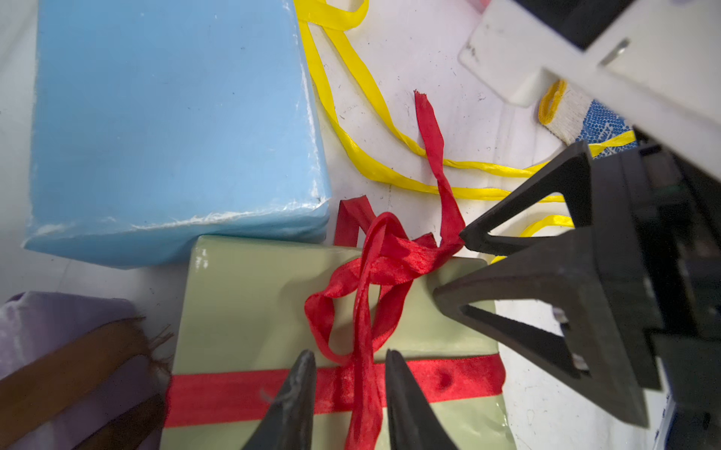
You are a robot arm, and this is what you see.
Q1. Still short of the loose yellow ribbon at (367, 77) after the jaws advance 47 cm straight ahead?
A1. nope

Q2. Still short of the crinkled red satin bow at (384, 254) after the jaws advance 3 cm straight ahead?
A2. yep

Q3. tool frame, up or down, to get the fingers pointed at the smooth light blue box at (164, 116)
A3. up

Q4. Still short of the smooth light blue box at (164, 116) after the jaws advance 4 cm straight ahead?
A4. yep

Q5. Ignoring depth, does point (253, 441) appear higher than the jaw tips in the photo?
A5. nope

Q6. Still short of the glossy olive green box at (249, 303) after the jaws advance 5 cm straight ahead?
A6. nope

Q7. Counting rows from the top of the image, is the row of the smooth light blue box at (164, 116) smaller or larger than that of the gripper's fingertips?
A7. smaller

